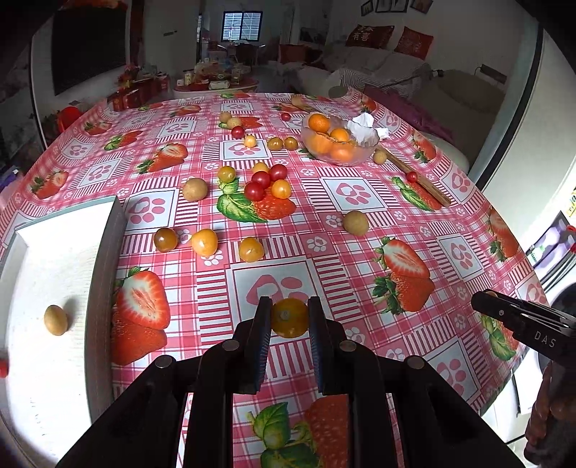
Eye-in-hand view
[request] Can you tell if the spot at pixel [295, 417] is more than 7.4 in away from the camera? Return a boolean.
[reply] false
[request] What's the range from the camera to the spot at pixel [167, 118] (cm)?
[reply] 38.7 cm
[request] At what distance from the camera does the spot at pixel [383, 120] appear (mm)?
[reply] 465 mm
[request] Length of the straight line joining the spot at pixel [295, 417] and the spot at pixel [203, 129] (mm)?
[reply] 441 mm
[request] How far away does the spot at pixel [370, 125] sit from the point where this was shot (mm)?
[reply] 376 mm
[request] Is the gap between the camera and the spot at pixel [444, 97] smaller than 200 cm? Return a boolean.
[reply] true
